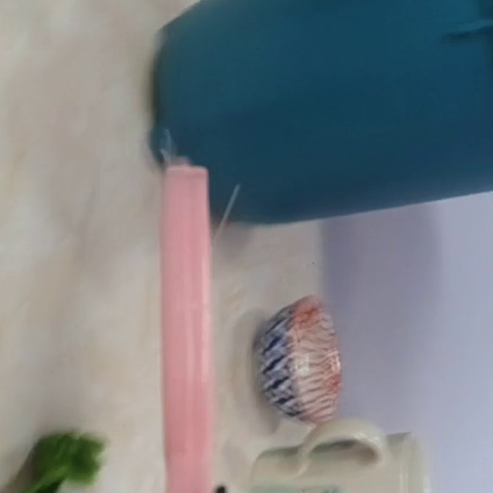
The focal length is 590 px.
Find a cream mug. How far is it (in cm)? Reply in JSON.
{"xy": [348, 458], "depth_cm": 44.8}
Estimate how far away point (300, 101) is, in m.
0.38
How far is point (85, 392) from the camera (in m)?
0.36
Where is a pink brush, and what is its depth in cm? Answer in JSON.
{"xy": [185, 228], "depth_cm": 11.8}
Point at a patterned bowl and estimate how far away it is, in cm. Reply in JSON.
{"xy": [312, 374], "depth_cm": 55.9}
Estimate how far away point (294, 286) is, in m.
0.65
